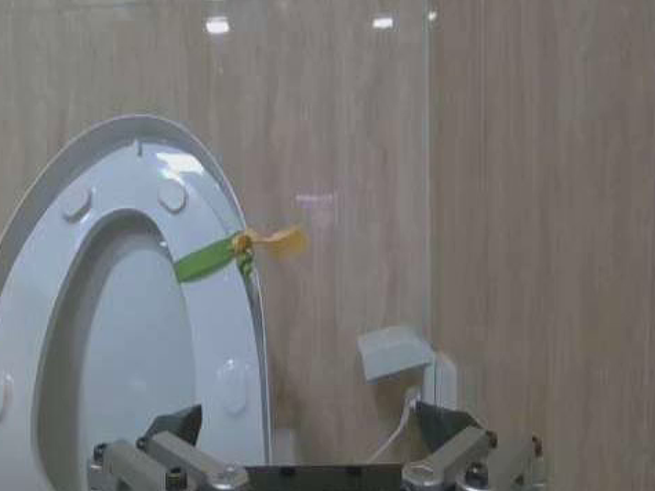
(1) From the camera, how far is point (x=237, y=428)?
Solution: about 0.499 metres
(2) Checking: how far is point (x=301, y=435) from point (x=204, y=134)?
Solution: about 0.478 metres
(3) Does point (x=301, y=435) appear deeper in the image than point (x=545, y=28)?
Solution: yes
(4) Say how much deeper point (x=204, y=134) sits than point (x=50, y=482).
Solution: about 0.338 metres
